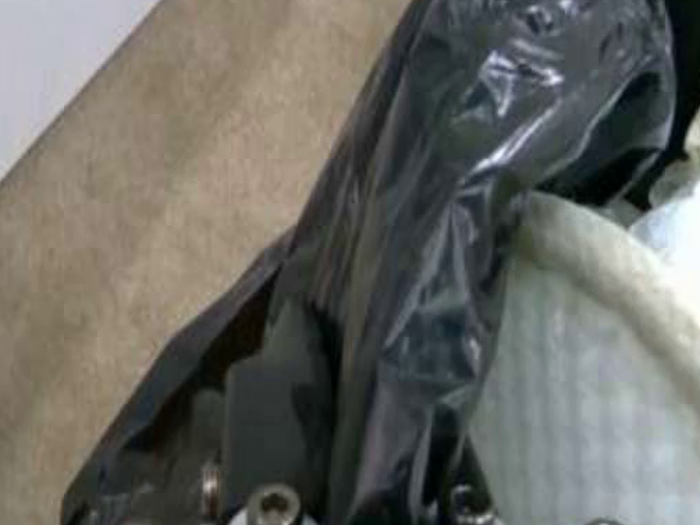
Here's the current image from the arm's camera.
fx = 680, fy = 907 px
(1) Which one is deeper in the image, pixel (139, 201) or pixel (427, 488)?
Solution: pixel (139, 201)
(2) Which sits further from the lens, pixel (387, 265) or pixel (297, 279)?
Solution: pixel (297, 279)
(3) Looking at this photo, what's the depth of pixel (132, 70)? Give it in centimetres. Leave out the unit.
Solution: 76.0
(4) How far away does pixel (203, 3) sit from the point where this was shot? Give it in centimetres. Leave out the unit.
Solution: 86.9
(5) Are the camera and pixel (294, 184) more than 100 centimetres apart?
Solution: No
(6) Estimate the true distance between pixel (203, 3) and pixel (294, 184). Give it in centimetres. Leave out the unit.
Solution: 22.5
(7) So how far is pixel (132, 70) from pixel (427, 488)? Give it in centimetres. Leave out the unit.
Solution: 73.2
